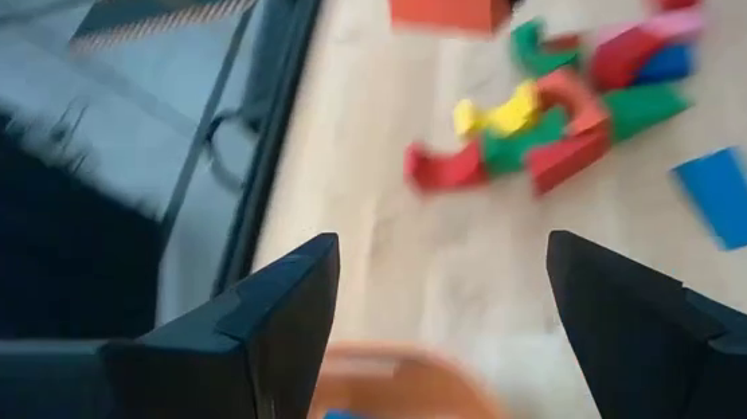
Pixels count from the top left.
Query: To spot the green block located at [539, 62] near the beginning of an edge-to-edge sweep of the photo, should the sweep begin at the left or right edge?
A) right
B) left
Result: A
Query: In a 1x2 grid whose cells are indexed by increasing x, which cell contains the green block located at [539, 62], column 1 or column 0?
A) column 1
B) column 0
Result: A
